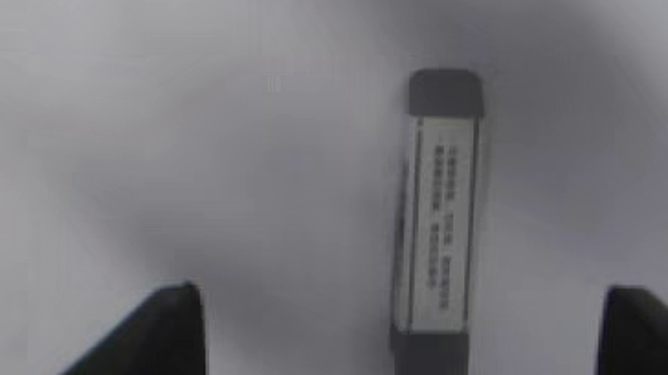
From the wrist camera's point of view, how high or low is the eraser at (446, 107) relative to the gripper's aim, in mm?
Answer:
8 up
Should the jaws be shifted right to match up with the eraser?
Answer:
yes
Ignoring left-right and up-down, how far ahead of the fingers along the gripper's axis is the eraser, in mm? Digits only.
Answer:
72
